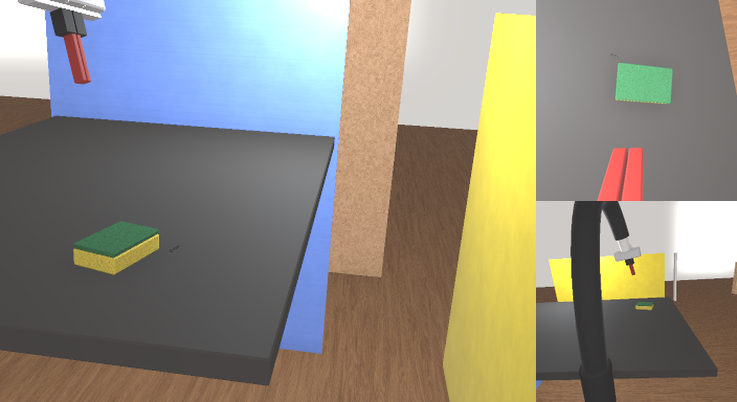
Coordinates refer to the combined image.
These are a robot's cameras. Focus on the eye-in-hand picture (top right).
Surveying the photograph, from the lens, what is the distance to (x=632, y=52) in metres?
0.320

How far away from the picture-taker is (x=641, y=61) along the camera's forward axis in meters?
0.322

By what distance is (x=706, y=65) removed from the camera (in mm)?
335

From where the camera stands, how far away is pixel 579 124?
1.005ft

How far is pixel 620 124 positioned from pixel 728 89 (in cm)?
22.6

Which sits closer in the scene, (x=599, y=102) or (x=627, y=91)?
(x=627, y=91)

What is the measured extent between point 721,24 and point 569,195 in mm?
430

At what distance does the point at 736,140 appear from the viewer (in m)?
0.337

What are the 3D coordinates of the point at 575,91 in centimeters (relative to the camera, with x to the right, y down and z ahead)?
(-10.7, -1.6, 30.7)

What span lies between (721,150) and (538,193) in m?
0.339

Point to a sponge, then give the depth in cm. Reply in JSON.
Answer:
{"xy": [643, 83], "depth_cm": 29.2}

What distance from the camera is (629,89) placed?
0.289 m

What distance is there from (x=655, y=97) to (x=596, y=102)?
0.347ft

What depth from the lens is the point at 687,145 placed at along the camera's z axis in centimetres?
32.5

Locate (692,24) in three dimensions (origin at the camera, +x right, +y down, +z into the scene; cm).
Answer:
(11.2, -15.2, 33.5)

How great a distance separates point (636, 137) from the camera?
0.316 meters
